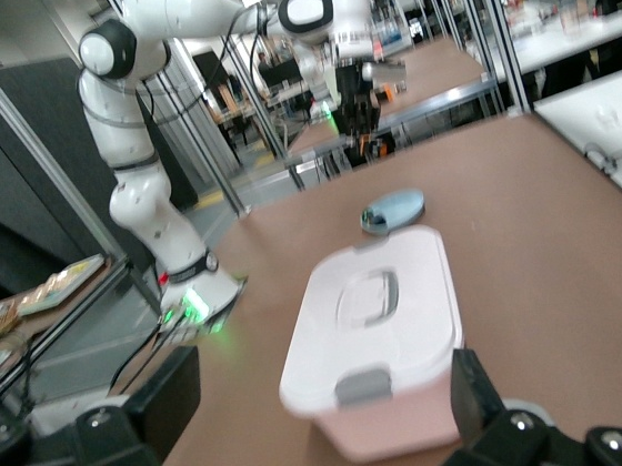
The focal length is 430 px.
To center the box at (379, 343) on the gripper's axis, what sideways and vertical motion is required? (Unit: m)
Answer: Right by 0.040 meters; down by 0.158 meters.
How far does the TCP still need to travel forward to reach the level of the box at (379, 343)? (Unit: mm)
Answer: 352 millimeters.
